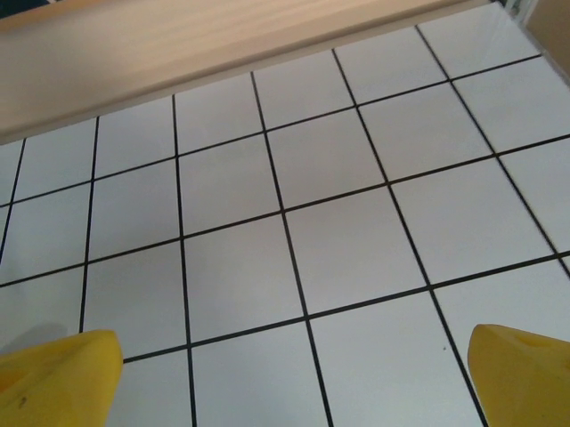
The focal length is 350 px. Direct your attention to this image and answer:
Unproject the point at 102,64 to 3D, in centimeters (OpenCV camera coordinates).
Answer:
(-21.7, -18.2, 41.5)

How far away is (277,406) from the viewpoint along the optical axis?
257 millimetres

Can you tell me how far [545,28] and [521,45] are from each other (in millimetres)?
50

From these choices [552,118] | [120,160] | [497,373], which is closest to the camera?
[497,373]

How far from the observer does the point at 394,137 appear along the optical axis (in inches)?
13.56

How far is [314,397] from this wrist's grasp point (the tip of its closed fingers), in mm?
190

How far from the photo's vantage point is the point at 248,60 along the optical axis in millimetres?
434

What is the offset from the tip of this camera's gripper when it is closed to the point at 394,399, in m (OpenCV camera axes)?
(0.075, 0.094, 0.153)

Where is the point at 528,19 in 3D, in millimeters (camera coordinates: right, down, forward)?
(280, -228, 400)

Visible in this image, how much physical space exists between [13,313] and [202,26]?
35.8 centimetres

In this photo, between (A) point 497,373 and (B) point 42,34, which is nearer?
(A) point 497,373

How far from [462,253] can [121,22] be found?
1.362 ft

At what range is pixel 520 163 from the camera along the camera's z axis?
0.31m

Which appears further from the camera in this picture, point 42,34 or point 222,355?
point 42,34

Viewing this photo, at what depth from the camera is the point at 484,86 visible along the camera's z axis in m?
0.35

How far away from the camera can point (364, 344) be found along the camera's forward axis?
265 millimetres

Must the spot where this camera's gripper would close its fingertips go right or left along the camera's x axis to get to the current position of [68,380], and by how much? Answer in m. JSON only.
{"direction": "left", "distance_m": 0.047}

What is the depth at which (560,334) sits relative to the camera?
246 mm

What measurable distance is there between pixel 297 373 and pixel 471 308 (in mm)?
141

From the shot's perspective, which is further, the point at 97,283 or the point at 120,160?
the point at 120,160

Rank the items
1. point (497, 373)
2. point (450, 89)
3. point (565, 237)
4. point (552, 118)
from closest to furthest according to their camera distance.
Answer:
point (497, 373) → point (565, 237) → point (552, 118) → point (450, 89)

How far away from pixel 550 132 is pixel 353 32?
242 millimetres

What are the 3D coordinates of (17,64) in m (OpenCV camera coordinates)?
(-0.305, -0.174, 0.397)

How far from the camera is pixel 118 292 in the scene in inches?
12.66

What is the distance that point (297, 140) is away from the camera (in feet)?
1.19

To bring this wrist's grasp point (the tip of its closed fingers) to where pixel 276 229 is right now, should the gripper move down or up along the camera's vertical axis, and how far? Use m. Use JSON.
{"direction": "up", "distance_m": 0.024}

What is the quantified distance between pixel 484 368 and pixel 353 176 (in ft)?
0.85
